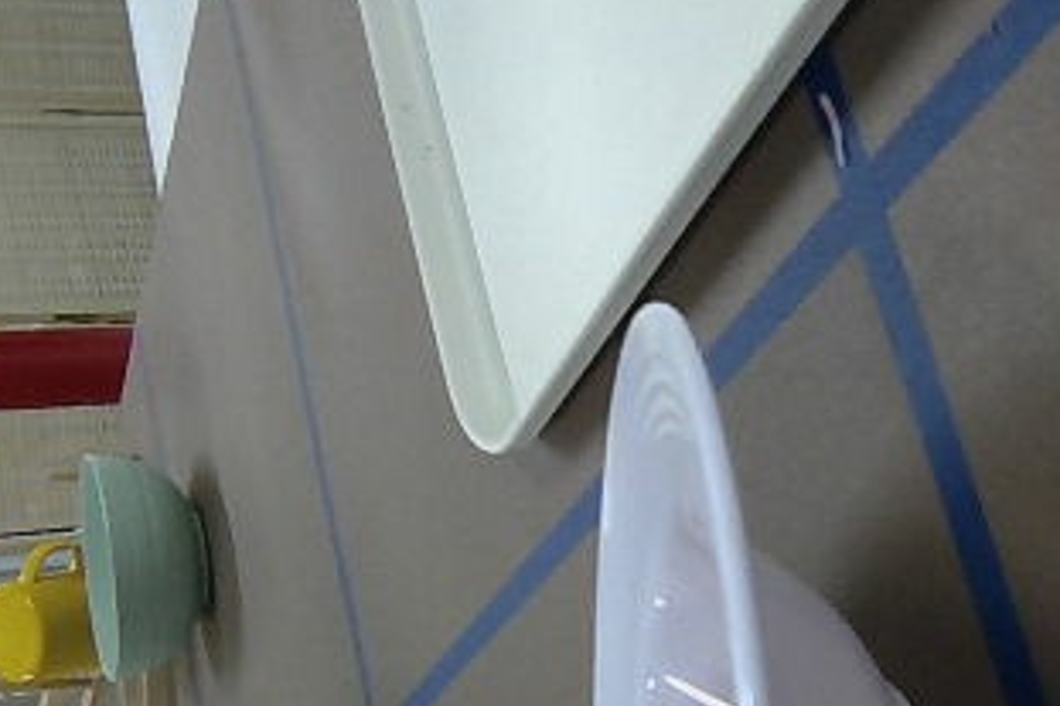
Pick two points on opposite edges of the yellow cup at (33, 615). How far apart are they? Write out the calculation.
Real span ≈ 8.2 cm
Edge pixels: (24, 559), (44, 680)
Span in pixels = sqrt((44 - 24)^2 + (680 - 559)^2) = 123 px
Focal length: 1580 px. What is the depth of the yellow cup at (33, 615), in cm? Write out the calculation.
Depth = focal length * real span / span in pixels = 1580 * 8.2 / 123 = 105.3 cm
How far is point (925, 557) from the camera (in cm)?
27.4
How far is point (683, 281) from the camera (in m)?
0.347
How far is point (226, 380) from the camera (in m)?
0.819
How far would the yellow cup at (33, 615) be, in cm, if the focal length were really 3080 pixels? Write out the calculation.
Depth = focal length * real span / span in pixels = 3080 * 8.2 / 123 = 205.3 cm
